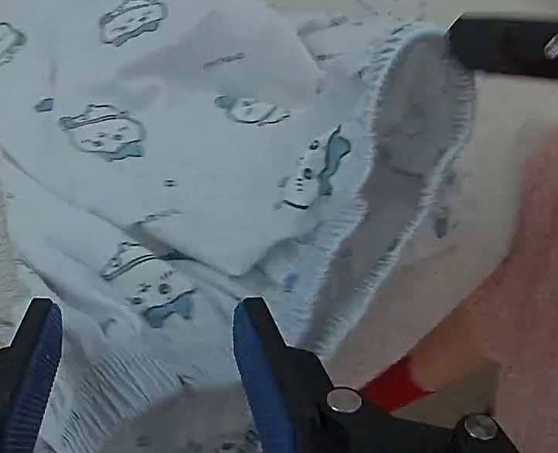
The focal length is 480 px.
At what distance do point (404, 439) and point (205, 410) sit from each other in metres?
0.080

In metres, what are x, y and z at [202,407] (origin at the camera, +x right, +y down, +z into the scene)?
(-0.022, 0.057, 0.142)

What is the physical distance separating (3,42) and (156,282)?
164 millimetres

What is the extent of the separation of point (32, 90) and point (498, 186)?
1.034ft

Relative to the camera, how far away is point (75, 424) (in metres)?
0.127

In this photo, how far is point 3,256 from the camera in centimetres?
18.4

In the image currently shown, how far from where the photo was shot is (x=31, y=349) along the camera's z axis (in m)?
0.090

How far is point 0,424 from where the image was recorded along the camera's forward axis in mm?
68

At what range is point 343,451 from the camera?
0.255 ft

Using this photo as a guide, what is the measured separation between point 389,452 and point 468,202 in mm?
263

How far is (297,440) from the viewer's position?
0.079 meters

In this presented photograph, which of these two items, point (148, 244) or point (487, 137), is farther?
point (487, 137)

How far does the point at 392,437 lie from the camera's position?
8.0 centimetres

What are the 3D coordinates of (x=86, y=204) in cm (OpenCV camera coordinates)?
(-8.0, -0.9, 18.6)

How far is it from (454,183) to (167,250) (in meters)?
0.211

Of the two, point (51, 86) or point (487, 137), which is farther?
point (487, 137)

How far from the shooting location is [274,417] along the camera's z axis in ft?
0.293

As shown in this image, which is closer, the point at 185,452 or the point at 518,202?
the point at 185,452

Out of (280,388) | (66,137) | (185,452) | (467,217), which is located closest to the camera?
(280,388)

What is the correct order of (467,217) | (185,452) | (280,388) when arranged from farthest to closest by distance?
(467,217) > (185,452) > (280,388)

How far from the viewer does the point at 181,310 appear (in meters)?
0.160

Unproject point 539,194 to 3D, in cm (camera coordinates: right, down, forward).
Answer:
(21.1, -2.0, 33.9)
